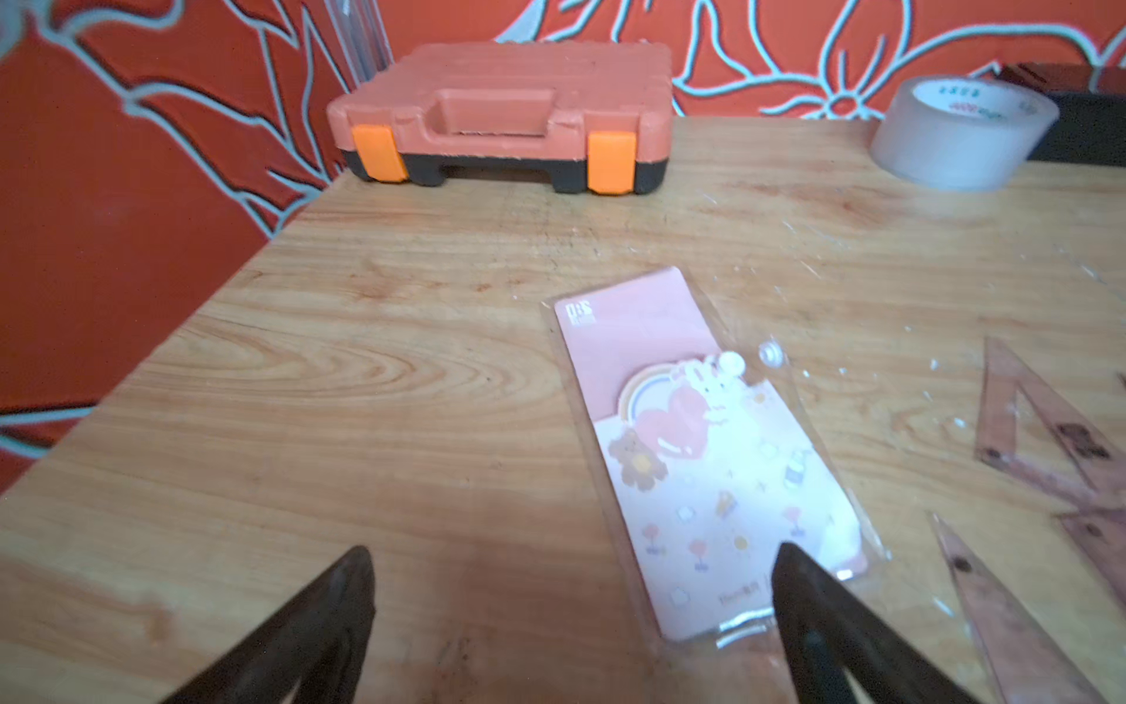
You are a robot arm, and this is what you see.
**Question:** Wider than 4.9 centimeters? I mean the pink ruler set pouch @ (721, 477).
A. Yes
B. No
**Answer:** A

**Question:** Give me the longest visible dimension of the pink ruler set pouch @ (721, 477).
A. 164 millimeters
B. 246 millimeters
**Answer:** A

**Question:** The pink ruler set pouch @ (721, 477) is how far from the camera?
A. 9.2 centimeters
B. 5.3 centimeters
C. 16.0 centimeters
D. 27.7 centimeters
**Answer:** C

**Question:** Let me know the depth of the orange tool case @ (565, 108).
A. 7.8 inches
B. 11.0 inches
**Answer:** B

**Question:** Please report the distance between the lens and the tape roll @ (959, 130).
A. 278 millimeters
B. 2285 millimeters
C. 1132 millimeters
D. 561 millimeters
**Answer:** A

